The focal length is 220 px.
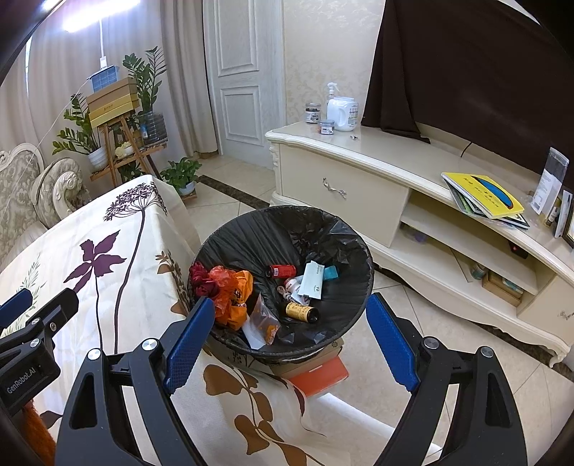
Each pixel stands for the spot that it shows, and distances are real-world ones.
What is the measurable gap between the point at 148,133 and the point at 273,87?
91.5cm

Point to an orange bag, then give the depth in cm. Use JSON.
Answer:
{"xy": [231, 290], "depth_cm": 29.9}

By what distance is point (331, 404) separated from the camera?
579mm

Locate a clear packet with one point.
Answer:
(265, 318)

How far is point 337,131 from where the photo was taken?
900 millimetres

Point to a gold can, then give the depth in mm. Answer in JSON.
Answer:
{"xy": [299, 311], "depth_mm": 311}

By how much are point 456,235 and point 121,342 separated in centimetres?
92.7

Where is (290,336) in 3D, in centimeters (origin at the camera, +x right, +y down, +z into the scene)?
(0.1, 13.0, 28.2)

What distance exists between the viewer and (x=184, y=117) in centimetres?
168.9

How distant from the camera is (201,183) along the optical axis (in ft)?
5.54

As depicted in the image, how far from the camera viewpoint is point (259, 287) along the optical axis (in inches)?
13.69

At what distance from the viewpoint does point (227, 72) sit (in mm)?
1435

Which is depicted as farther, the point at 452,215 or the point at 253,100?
the point at 253,100

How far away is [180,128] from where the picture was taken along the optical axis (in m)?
1.73

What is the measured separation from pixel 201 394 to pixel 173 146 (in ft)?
7.08

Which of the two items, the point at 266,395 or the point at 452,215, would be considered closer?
the point at 266,395

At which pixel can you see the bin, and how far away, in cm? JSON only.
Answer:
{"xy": [250, 229], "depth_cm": 39.6}

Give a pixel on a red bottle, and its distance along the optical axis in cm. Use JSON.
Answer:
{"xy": [282, 270], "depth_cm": 37.5}

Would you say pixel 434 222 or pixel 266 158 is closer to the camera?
pixel 434 222

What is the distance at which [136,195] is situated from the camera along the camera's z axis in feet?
1.11

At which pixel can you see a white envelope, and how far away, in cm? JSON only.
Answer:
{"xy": [313, 281], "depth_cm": 36.1}

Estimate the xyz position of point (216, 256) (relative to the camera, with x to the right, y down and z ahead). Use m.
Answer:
(-0.123, 0.026, 0.354)

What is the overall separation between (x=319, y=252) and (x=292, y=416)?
0.975 ft
